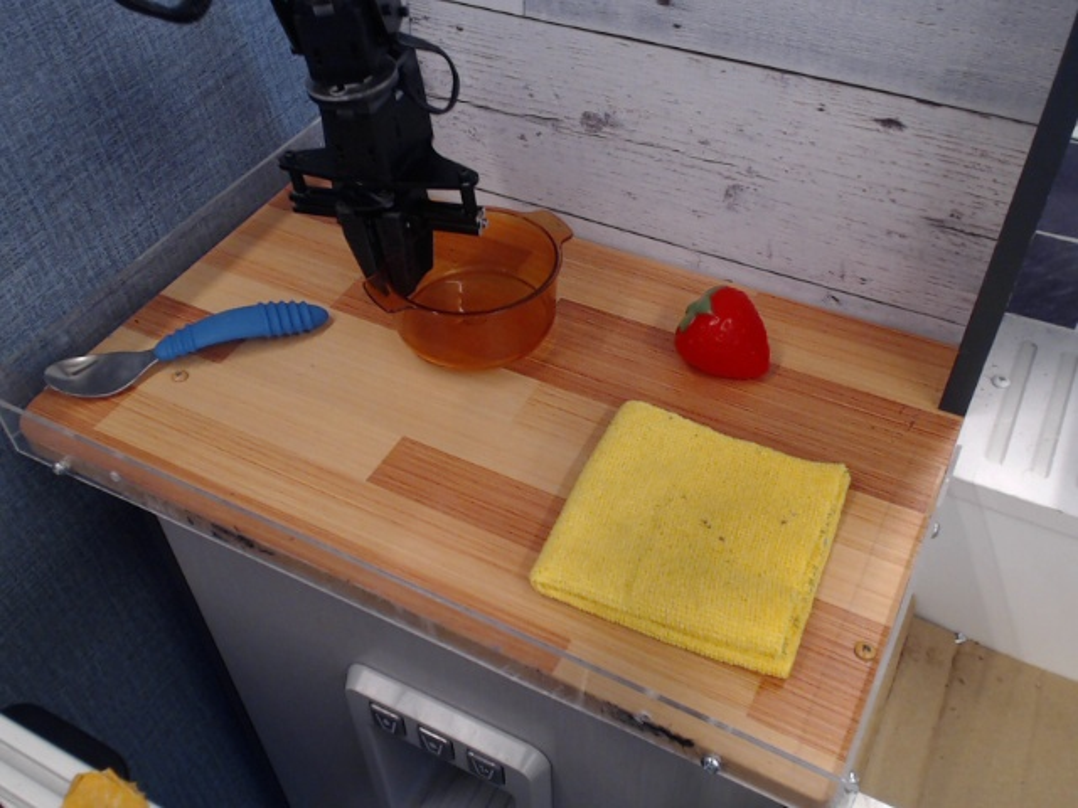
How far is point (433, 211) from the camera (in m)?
0.471
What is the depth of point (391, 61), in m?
0.444
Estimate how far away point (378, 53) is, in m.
0.432
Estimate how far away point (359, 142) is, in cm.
44.9
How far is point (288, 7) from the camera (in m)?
0.423
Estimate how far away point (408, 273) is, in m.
0.491
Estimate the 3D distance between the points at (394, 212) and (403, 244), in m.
0.017
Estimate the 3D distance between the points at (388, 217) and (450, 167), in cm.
3.7
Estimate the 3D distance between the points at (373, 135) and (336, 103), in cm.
2.2
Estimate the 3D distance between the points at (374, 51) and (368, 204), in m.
0.077
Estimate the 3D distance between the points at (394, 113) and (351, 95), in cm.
3.0
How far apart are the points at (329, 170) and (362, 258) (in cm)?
4.5
